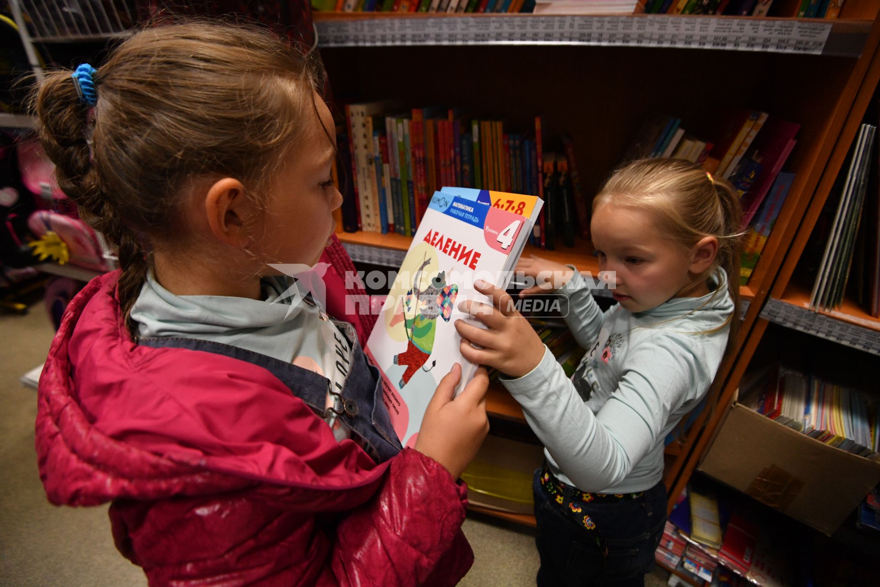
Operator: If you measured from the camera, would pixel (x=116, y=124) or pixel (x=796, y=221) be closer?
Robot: Pixel (x=116, y=124).
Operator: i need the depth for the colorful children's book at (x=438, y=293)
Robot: 50 cm.
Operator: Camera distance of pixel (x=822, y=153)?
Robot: 52 cm.
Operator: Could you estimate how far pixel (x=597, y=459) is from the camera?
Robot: 45 cm.
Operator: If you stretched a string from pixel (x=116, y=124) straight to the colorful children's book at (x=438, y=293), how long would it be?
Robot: 30 cm.
